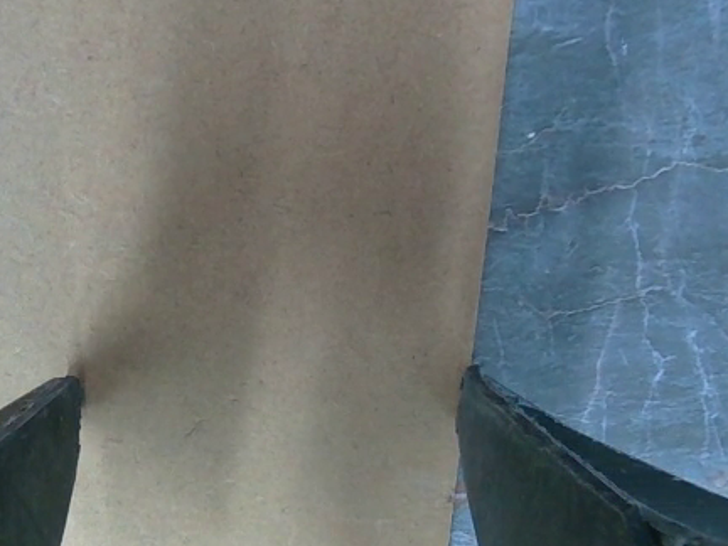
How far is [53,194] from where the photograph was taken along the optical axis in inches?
5.24

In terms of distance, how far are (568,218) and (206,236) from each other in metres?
0.069

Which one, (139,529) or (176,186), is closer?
(176,186)

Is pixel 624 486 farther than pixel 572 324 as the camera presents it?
No

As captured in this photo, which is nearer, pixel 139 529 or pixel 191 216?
pixel 191 216

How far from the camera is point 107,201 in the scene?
0.442 feet

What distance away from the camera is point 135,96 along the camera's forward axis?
0.129 m

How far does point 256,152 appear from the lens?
13.4 centimetres

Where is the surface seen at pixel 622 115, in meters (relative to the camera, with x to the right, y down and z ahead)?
(0.045, -0.028, 0.138)

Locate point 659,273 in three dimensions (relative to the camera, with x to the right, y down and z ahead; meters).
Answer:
(0.056, 0.000, 0.148)

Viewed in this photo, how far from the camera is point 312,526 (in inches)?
6.40

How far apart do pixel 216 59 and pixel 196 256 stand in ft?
0.121

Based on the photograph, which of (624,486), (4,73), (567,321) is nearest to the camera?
(624,486)

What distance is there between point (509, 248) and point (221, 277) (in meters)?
0.056

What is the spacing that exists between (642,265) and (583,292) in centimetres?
1.2

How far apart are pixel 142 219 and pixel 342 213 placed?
38 mm

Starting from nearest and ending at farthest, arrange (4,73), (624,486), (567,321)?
(624,486)
(4,73)
(567,321)

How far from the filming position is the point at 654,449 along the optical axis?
0.162 m

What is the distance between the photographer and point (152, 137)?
0.131m

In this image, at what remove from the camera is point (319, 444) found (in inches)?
6.13

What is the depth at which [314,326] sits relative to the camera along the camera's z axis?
0.480 feet

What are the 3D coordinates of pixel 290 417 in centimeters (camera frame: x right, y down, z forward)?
(-1.6, 3.1, 15.3)

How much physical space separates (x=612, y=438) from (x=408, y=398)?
45mm
